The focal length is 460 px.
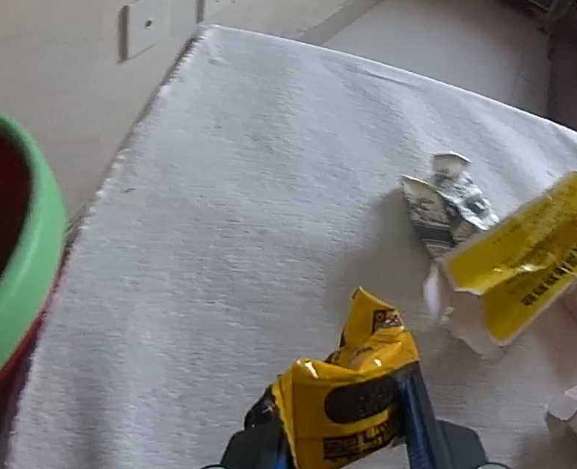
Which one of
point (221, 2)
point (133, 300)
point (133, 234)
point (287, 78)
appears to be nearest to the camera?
point (133, 300)

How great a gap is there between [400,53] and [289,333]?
135.1cm

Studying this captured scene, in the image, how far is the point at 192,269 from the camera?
0.806 feet

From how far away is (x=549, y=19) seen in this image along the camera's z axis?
1852mm

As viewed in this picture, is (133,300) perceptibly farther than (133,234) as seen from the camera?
No

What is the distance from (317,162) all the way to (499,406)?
0.645 ft

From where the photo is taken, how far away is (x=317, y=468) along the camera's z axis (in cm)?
9.6

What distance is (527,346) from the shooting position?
0.251 meters

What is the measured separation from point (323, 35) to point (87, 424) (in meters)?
1.301

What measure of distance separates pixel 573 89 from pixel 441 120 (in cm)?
128.1

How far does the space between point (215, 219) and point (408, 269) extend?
0.120 m

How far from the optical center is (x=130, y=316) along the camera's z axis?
0.729 ft

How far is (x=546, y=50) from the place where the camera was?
1738 mm

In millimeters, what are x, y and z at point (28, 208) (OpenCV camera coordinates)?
(-137, -16, 211)

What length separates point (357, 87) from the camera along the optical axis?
14.92 inches

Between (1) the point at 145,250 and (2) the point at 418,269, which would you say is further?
(2) the point at 418,269

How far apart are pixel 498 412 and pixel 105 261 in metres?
0.234

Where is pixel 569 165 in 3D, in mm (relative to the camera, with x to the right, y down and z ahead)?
(269, -74, 381)

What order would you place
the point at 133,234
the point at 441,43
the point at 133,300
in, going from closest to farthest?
the point at 133,300 < the point at 133,234 < the point at 441,43

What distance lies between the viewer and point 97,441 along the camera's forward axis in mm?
181

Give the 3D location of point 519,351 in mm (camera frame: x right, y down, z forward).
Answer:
(141, 71, 248)

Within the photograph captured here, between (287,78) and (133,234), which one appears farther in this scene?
(287,78)

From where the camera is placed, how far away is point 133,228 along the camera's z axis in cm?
25.4
